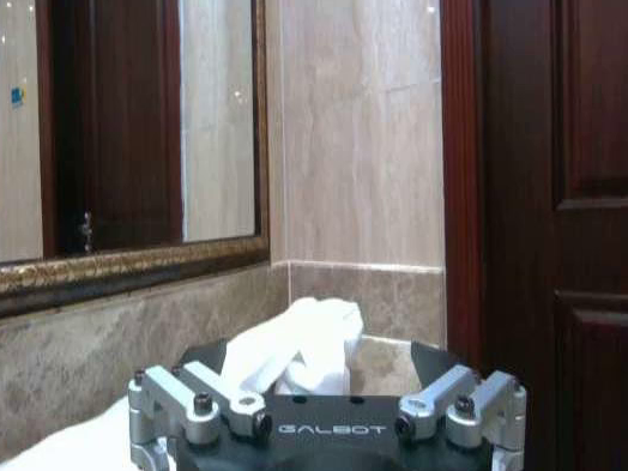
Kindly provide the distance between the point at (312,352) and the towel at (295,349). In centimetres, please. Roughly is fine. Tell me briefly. 3 centimetres
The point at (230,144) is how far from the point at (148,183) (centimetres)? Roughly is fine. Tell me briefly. About 46 centimetres.
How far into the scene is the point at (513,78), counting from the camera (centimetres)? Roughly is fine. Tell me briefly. Maybe 83 centimetres.
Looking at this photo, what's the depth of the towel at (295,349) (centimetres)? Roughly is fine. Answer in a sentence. The depth is 60 centimetres.
